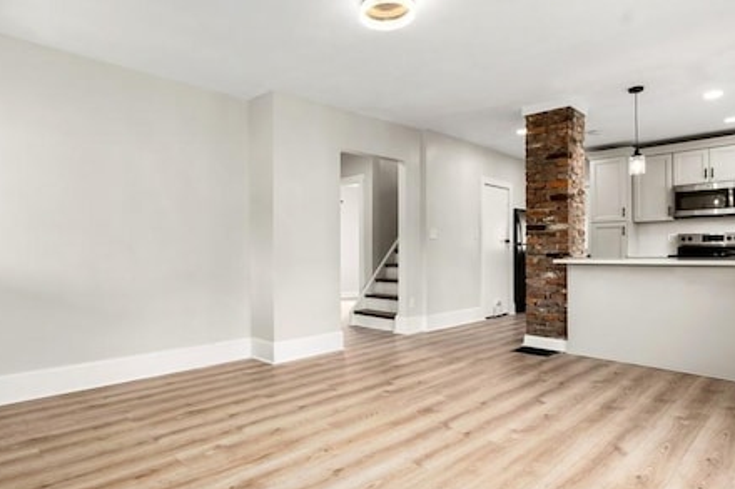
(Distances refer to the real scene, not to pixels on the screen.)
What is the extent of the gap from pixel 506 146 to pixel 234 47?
472 cm

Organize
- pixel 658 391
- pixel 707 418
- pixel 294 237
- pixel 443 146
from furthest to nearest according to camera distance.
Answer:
1. pixel 443 146
2. pixel 294 237
3. pixel 658 391
4. pixel 707 418

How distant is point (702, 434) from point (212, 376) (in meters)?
3.39

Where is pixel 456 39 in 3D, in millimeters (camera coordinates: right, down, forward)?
(620, -1448, 3586)

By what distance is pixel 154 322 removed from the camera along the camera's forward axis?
13.0 ft

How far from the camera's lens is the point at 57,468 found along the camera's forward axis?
7.24 feet

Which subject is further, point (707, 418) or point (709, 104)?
point (709, 104)

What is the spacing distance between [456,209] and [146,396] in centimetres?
470

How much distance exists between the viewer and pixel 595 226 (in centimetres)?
764

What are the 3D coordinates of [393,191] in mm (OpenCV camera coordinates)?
(383, -823, 7729)

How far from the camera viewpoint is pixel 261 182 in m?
4.60

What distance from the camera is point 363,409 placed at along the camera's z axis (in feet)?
10.3

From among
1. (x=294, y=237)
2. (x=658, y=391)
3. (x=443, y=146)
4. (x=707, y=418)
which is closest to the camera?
(x=707, y=418)

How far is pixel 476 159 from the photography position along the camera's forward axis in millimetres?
7183

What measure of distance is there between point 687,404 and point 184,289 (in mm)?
3934

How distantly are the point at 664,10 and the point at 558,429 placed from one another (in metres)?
2.69

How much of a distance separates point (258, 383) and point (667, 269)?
366 centimetres

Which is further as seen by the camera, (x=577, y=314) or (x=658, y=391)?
(x=577, y=314)

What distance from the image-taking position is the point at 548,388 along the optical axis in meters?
3.69

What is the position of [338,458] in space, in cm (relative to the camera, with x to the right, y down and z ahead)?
(-15, 109, 238)

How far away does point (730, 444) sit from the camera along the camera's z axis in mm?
2653

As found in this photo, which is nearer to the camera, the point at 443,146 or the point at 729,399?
the point at 729,399

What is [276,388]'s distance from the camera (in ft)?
11.9
